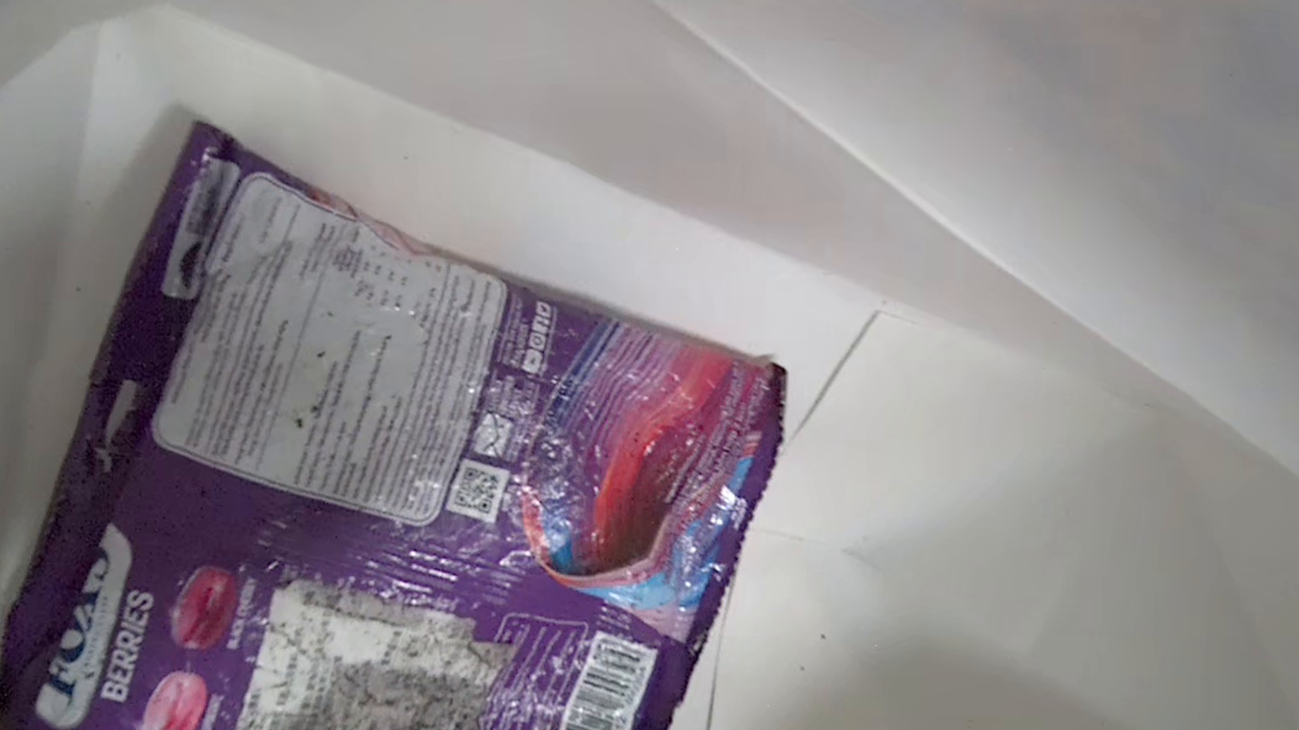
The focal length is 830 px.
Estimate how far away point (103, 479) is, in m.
0.200
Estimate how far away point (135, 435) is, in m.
0.201
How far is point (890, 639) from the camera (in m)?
0.254
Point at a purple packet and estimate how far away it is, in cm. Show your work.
Position in the image: (410, 493)
Opposite edges: (79, 425), (696, 656)
Apparent span = sqrt((696 - 79)**2 + (656 - 425)**2) = 659 px
Real span ~ 16.7 cm
Distance from the camera = focal length * real span / apparent span = 830 * 16.7 / 659 = 21.0 cm
